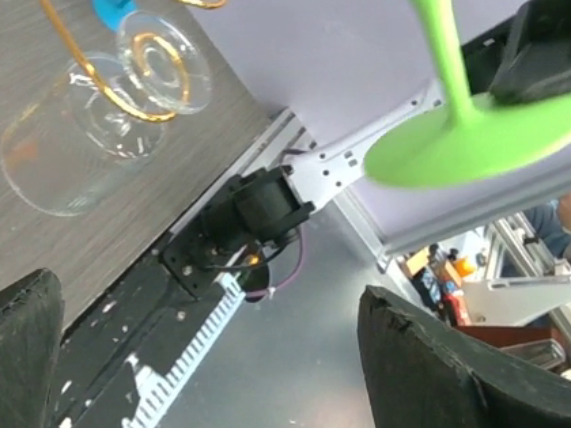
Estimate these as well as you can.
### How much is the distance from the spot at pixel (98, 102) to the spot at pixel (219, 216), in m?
0.436 m

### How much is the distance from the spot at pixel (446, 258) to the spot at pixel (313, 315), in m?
0.413 m

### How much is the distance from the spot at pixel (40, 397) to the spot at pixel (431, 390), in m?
0.084 m

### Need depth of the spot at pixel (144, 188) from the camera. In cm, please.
68.8 cm

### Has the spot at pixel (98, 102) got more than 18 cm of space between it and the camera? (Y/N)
Y

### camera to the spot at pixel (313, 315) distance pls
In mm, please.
823 mm

